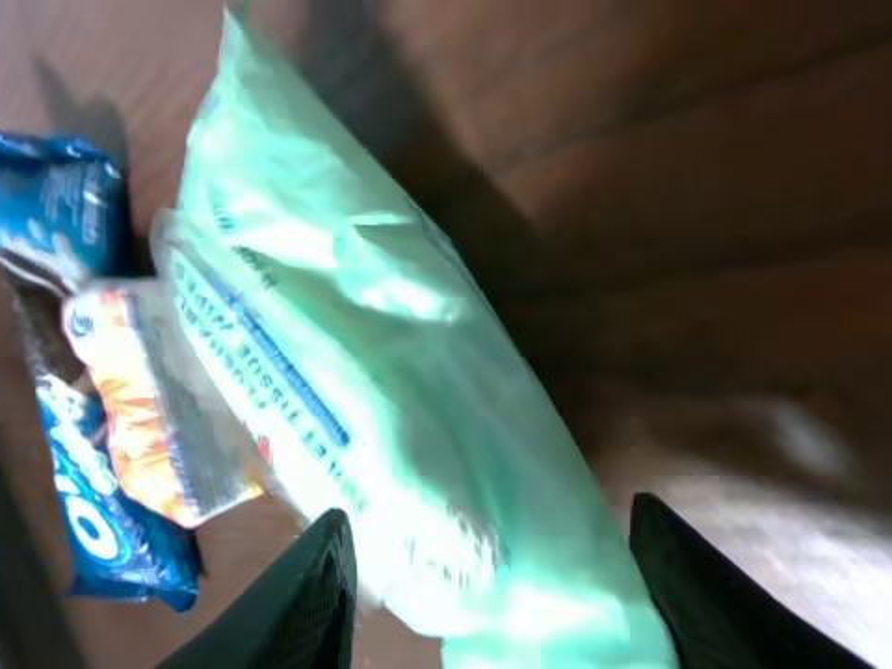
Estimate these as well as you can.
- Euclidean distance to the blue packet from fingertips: 18.0 centimetres
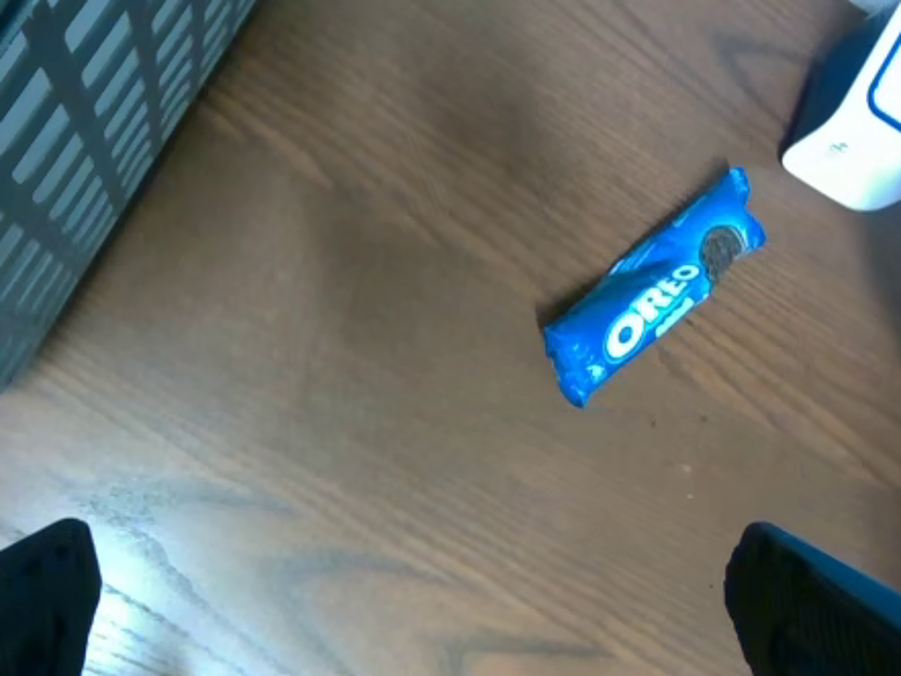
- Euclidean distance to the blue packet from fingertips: 36.0 centimetres
